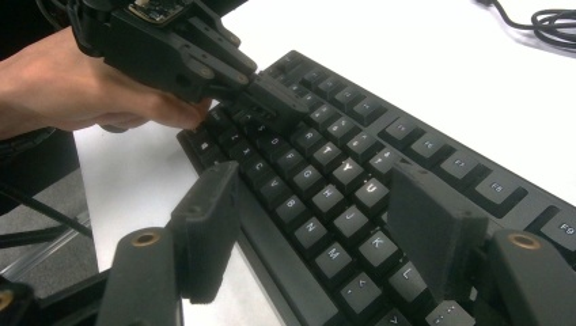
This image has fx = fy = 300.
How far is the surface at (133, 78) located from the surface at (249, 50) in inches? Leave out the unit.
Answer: 7.1
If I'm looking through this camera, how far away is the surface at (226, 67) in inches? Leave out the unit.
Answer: 6.9
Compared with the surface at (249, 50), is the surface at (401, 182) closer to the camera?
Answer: Yes.
